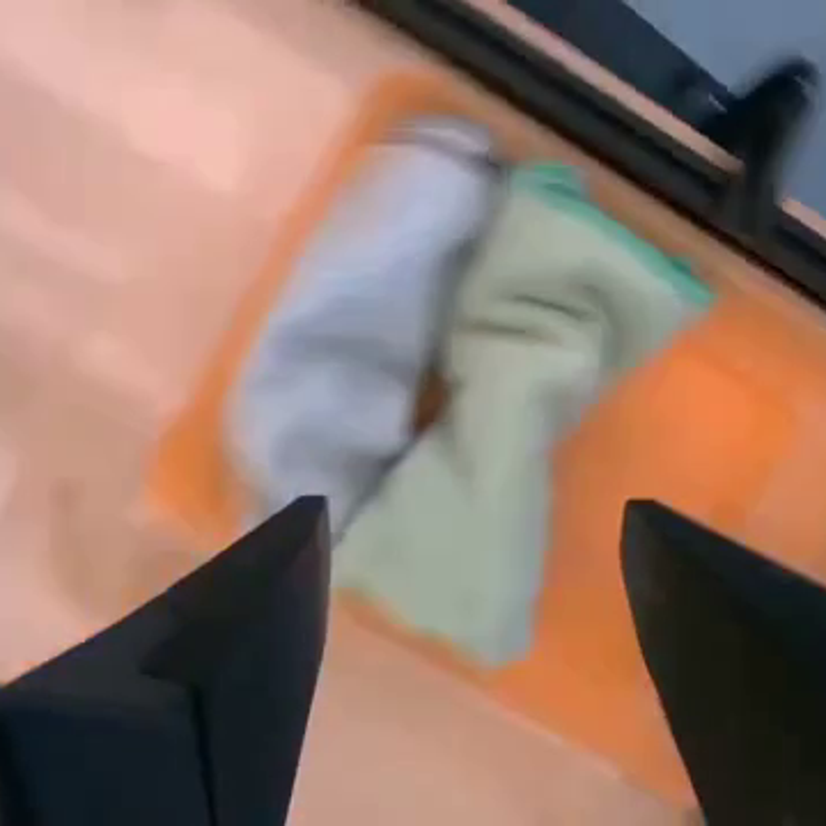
Q1. If the gripper's fingertips can travel only 38 cm, is the green towel near (535, 402) within reach? Return a boolean.
A1. true

Q2. With a reach of 10 cm from the fingertips, would the gripper be able to touch the grey towel near (347, 345) without moving the arm? Return a boolean.
A2. false

